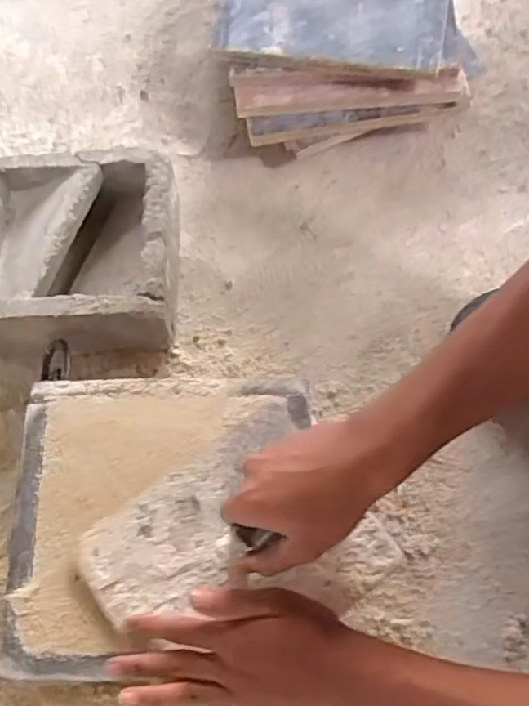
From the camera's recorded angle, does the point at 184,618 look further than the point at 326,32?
No

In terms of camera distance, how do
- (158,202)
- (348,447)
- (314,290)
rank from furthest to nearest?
1. (314,290)
2. (158,202)
3. (348,447)

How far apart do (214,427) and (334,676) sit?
21.2cm

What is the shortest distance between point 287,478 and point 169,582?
136 mm

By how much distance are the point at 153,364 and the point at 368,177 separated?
13.47 inches

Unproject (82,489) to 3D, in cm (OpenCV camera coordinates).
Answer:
(-14.7, 11.1, 51.0)

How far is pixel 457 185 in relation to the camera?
790mm

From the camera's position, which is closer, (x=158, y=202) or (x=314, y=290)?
(x=158, y=202)

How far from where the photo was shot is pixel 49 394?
0.54 m

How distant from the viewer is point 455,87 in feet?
2.46

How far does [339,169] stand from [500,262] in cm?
21.5

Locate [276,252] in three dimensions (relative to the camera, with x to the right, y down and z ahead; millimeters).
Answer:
(12, -112, 748)

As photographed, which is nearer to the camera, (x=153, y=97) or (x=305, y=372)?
(x=305, y=372)

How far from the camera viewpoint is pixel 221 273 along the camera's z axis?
2.416 feet

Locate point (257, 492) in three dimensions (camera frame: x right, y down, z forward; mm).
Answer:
(-5, 94, 431)

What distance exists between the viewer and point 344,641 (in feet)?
1.35

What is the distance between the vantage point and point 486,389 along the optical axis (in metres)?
0.40

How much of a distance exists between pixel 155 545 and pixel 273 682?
13.3 cm

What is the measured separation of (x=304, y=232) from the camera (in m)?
0.76

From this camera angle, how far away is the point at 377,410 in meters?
0.42

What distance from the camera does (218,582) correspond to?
1.578ft

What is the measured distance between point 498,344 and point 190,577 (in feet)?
0.91

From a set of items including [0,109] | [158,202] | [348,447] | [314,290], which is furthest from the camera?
[0,109]
